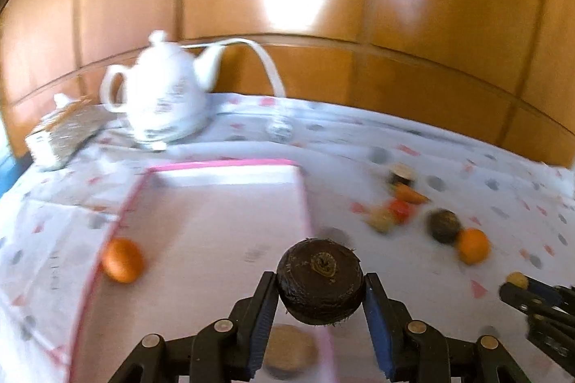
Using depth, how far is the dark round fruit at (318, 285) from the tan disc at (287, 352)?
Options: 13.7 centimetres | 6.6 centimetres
6.6 centimetres
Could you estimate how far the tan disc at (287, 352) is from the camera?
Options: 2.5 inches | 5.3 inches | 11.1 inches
5.3 inches
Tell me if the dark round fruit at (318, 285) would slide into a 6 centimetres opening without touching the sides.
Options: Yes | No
Yes
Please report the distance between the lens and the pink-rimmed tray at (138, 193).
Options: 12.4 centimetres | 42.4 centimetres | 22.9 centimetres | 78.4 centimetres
22.9 centimetres
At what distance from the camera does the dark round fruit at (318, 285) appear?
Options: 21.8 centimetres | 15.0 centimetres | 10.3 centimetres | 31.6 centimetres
10.3 centimetres
